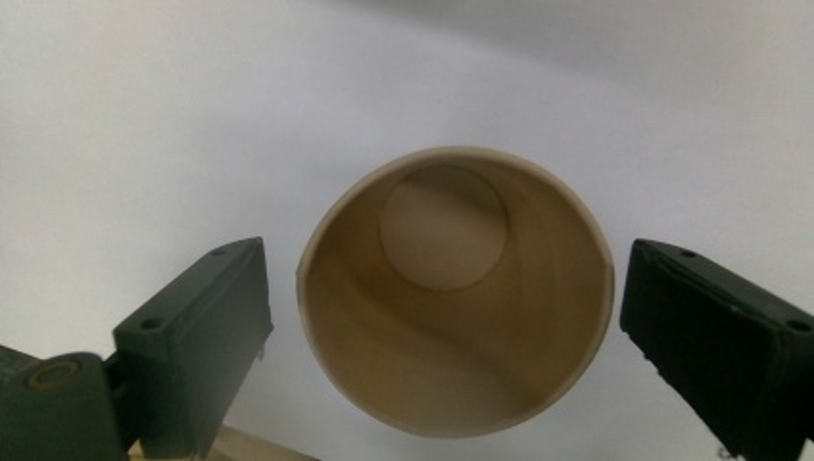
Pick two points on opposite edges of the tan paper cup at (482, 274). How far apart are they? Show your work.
Real size ≈ 7.2 cm
Edges: (328, 377), (584, 207)
Apparent size = √((584 - 328)² + (377 - 207)²) = 307 px
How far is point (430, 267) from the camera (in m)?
0.178
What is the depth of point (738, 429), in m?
0.069
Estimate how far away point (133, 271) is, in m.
0.191
